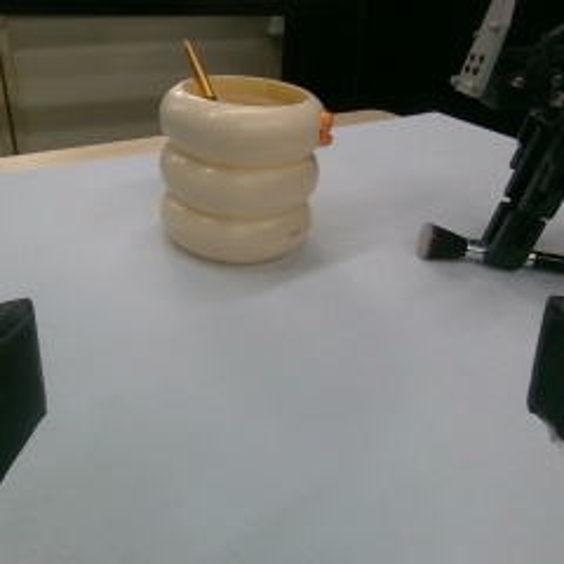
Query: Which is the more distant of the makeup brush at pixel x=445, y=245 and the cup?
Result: makeup brush
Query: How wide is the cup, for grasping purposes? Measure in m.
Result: 0.097
